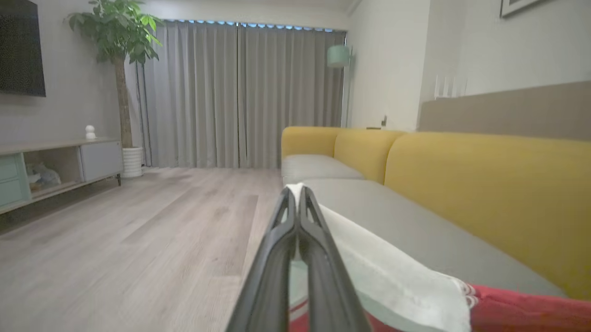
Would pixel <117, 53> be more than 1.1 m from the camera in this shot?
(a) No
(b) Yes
(b) Yes
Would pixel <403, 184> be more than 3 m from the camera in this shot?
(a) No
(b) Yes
(a) No
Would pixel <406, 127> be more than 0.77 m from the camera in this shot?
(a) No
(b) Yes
(b) Yes
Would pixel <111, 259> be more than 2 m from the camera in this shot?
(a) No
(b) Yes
(a) No
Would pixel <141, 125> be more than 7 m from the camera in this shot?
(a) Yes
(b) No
(b) No
